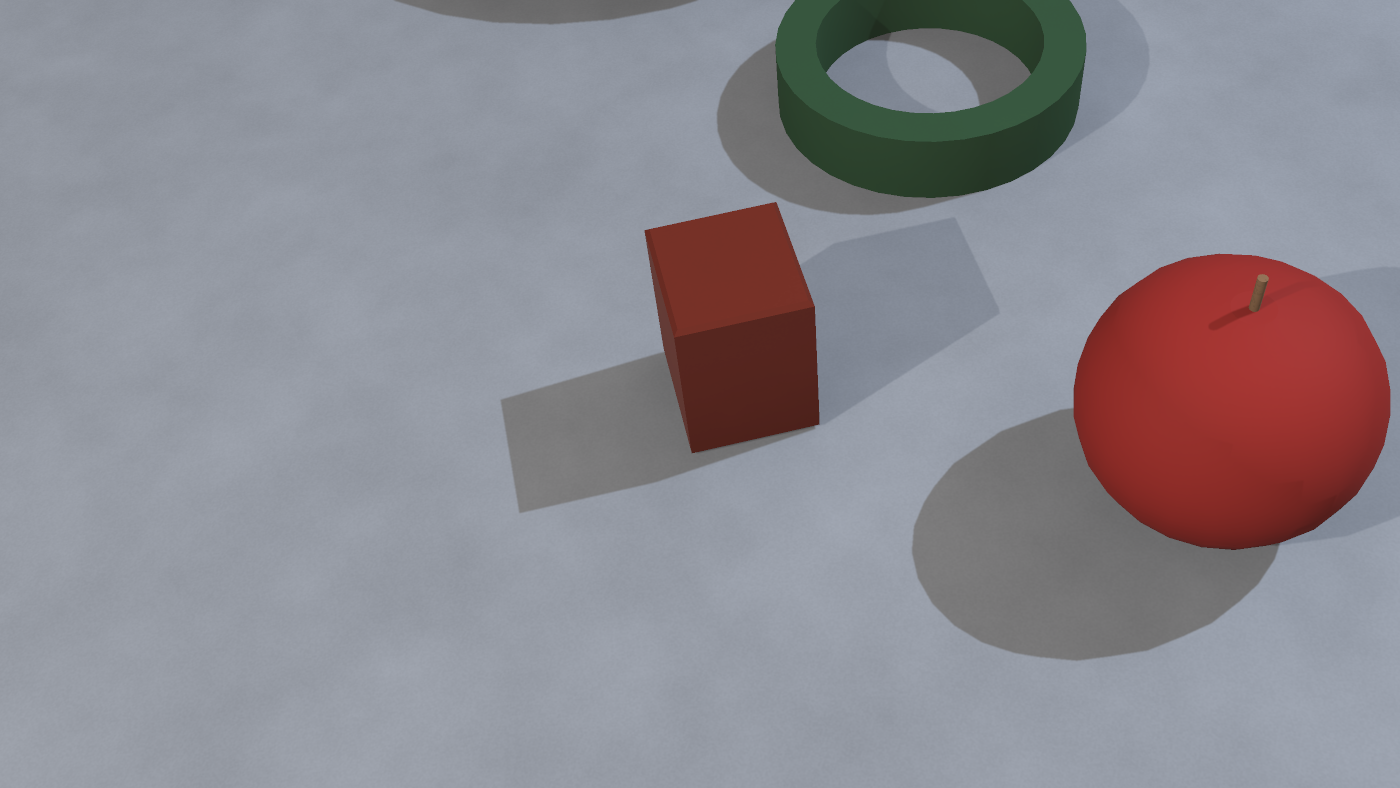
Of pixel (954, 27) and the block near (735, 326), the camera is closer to the block near (735, 326).
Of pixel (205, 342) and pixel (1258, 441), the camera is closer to pixel (1258, 441).
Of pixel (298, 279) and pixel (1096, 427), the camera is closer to pixel (1096, 427).
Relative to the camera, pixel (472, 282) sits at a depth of 18.7 inches.
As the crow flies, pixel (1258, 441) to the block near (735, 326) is 5.2 inches.
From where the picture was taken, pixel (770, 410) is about 16.3 inches away.
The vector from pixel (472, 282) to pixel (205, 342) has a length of 3.4 inches.
